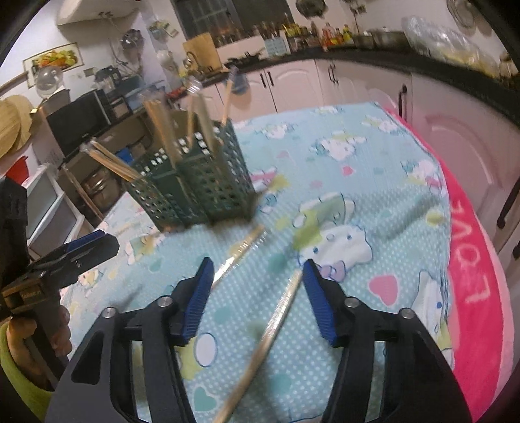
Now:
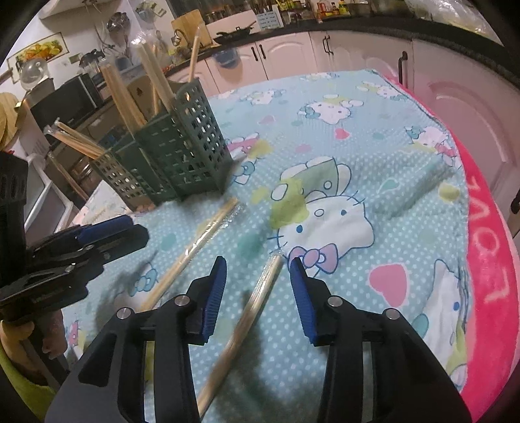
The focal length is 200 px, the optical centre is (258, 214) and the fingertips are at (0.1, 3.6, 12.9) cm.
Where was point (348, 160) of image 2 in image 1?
[353, 195]
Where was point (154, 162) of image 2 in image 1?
[190, 190]
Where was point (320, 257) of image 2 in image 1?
[332, 270]
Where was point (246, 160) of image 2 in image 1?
[268, 192]
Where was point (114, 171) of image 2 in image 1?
[148, 194]
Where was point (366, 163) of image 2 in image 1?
[367, 197]
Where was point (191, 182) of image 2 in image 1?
[222, 210]
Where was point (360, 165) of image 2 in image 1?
[363, 199]
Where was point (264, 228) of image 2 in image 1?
[288, 249]
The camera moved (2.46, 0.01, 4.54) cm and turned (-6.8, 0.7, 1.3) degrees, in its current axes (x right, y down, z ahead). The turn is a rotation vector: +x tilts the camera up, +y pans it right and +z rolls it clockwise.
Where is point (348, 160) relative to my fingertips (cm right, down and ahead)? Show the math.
Same point in image 1: (353, 195)
Lens distortion: too large to triangulate
Depth by eye ≈ 17.8 cm
Right of the camera ≈ 8.8 cm
Down from the camera ≈ -5.2 cm
Offset = (right, down, depth) - fingertips = (8.8, -5.2, 17.8) - (0.1, 3.6, 12.9) = (8.7, -8.8, 4.9) cm
Between the fingers? no
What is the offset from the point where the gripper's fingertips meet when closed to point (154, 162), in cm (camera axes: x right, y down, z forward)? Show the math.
Same point in image 1: (190, 190)
Lens distortion: too large to triangulate
Depth by eye ≈ 19.6 cm
Right of the camera ≈ -11.6 cm
Down from the camera ≈ -5.7 cm
Offset = (right, down, depth) - fingertips = (-11.6, -5.7, 19.6) - (0.1, 3.6, 12.9) = (-11.7, -9.3, 6.7) cm
Between the fingers? no
